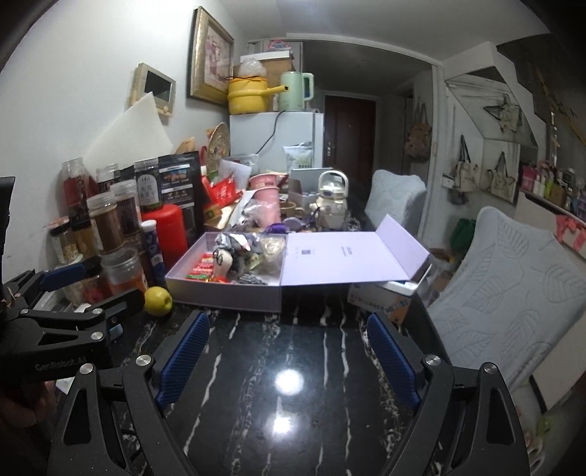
the spot at pixel [412, 231] depth estimate (millimetres): 653
depth of the spot at pixel [200, 432] (millimetres): 185
the black marble table at [286, 421] observed depth (millimetres): 210
direct distance the black marble table at [286, 421]–the spot at pixel [407, 332] (millimetres): 251
depth to the spot at pixel [378, 150] (millimetres): 3439
Distance (the spot at pixel [200, 432], the spot at pixel [339, 148]) (millimetres): 4083
